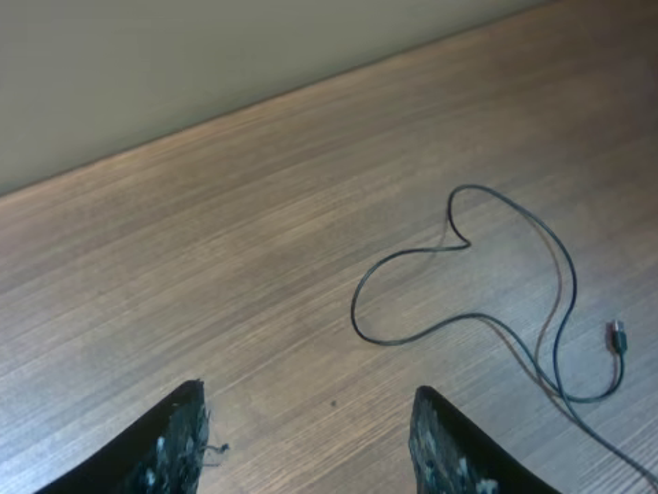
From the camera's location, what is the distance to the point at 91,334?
15.76 inches

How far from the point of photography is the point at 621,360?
0.46 metres

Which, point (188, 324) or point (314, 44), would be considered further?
point (314, 44)

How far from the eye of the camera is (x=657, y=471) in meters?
0.42

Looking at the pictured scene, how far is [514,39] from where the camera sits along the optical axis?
25.30 inches

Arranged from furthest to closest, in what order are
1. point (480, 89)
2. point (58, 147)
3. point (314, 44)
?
point (480, 89) > point (314, 44) > point (58, 147)

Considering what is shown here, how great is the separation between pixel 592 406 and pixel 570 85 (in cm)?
42.6

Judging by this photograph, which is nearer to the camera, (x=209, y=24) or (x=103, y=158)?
(x=209, y=24)

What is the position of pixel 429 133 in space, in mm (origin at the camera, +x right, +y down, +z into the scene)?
(123, -139, 550)

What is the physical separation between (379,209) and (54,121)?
338 mm

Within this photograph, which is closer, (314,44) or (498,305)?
(498,305)

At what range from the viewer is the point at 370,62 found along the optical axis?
1.932ft

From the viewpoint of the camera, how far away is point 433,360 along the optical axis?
43.4cm

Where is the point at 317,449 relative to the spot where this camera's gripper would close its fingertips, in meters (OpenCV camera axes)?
(-0.006, 0.143, 0.292)

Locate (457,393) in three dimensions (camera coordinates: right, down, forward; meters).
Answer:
(0.121, 0.139, 0.424)

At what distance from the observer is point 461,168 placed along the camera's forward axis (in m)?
0.54

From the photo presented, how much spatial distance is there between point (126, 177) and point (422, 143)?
34.3 centimetres

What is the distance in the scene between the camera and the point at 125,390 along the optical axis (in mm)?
385

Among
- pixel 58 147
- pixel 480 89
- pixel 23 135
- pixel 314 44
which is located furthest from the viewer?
pixel 480 89

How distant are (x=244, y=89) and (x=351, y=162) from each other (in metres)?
0.15

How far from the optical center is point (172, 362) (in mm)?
400

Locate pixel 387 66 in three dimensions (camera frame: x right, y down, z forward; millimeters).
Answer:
(76, -237, 587)

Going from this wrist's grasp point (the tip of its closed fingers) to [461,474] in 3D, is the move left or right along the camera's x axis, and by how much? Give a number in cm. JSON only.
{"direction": "right", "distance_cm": 2.4}

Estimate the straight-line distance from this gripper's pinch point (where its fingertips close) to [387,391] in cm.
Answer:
34.1

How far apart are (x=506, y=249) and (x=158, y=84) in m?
0.41

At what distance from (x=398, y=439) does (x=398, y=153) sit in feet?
1.03

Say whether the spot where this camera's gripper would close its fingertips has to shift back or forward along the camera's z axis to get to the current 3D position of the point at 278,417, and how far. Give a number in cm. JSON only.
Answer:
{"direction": "forward", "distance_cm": 29.9}
